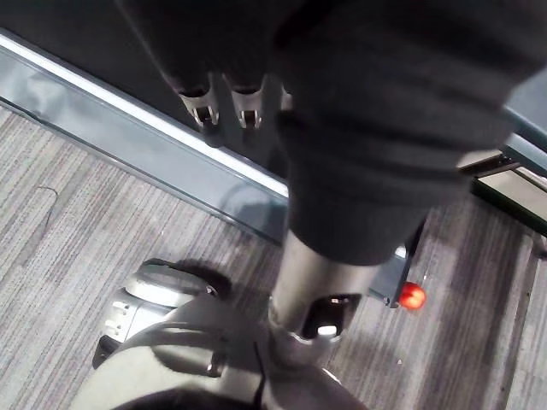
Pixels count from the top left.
The surface at x=449, y=387 and the surface at x=108, y=289 sit about 77.4 centimeters from each other.
Between the surface at x=78, y=146 and the surface at x=348, y=272, the nearer to the camera turns out to be the surface at x=348, y=272.
The segment joining the surface at x=348, y=272 and the surface at x=78, y=146 has a length of 61.2 centimeters.
Relative to the camera, the surface at x=532, y=96 sits at a depth of 15.8 centimeters.
